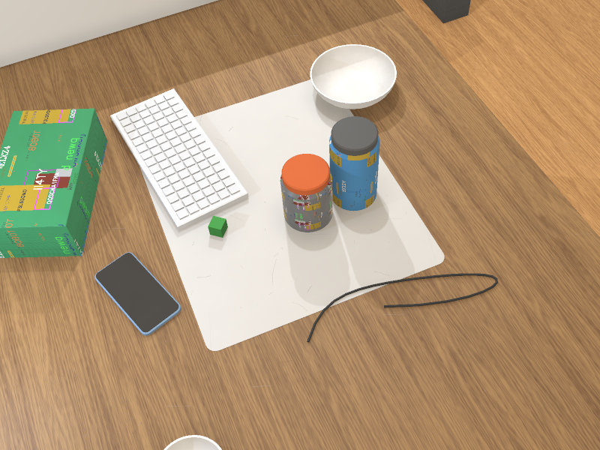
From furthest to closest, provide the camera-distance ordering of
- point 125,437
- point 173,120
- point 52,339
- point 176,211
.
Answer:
point 173,120
point 176,211
point 52,339
point 125,437

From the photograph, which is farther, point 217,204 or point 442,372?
point 217,204

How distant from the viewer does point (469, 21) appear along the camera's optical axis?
99.90 inches

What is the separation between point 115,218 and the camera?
1177 millimetres

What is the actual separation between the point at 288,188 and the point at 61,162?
1.252 ft

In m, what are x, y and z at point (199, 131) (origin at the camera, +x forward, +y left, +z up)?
(1.264, 0.180, 0.168)

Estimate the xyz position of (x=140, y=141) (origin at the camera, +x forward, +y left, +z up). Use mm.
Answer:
(1253, 284, 149)

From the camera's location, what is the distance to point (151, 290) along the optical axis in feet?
3.55

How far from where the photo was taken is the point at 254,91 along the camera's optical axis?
4.396 ft

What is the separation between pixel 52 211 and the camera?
1085mm

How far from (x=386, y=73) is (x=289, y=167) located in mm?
356

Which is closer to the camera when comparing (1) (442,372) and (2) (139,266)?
(1) (442,372)

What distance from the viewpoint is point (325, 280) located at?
108.6cm

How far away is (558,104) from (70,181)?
1696mm

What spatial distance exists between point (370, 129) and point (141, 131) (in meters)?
0.44

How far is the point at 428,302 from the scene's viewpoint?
1.05 m

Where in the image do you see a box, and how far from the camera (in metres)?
[49,181], 1.120 metres

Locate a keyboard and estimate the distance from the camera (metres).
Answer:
(178, 159), 1.224 metres

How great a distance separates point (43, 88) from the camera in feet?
4.51
